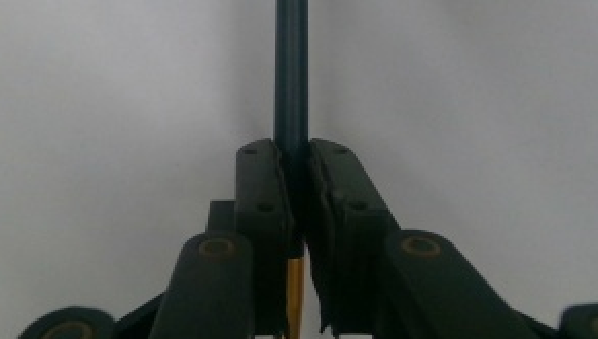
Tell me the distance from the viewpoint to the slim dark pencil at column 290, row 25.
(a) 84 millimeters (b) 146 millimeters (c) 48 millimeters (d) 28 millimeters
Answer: (a) 84 millimeters
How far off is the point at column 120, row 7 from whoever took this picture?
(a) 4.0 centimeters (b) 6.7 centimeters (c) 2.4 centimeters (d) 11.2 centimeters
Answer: (d) 11.2 centimeters
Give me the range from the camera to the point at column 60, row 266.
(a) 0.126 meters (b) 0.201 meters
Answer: (a) 0.126 meters
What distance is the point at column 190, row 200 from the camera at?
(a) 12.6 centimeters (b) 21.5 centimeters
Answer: (a) 12.6 centimeters
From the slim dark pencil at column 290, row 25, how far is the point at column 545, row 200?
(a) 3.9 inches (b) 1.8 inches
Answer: (a) 3.9 inches
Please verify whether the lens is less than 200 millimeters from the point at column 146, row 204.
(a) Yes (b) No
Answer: (a) Yes
